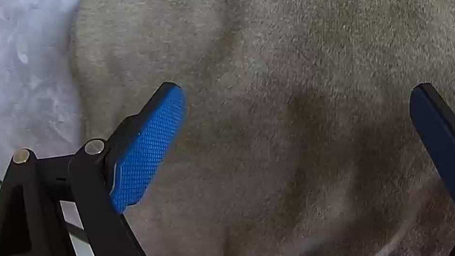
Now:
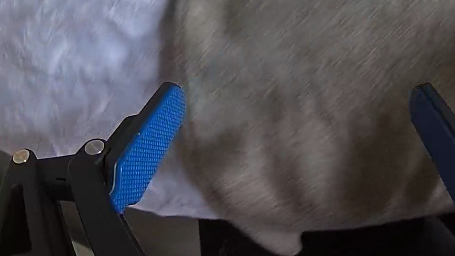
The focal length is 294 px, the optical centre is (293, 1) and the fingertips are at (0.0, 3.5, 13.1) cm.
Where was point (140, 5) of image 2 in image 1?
[68, 124]
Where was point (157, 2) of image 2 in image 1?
[76, 126]
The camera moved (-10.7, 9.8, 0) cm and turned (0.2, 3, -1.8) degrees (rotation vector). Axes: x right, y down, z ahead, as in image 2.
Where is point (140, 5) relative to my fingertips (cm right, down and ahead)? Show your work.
Match in image 1: (68, 124)
Lens distortion: too large to triangulate
Depth by eye: about 17.0 cm
Right of the camera: about -9.8 cm
Down from the camera: about 0.2 cm
Offset = (right, down, depth) - fingertips = (-9.8, 0.2, 17.0) - (0.0, 3.5, 13.1) = (-9.8, -3.3, 3.9) cm
Between the fingers? no
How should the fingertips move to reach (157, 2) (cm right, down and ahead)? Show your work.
Match in image 1: (76, 126)
Lens distortion: too large to triangulate
Depth by eye: about 17.1 cm
Right of the camera: about -8.6 cm
Down from the camera: about 0.0 cm
Offset = (right, down, depth) - fingertips = (-8.6, 0.0, 17.1) - (0.0, 3.5, 13.1) = (-8.6, -3.5, 4.0) cm
Between the fingers? no
